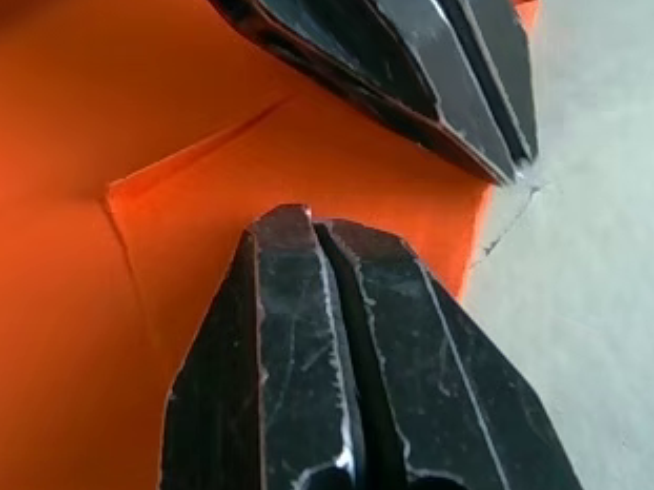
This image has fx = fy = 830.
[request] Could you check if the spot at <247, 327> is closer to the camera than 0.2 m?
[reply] Yes.
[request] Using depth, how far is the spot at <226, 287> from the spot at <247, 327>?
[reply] 0.010 m.
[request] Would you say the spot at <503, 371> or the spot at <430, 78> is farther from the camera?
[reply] The spot at <430, 78>.
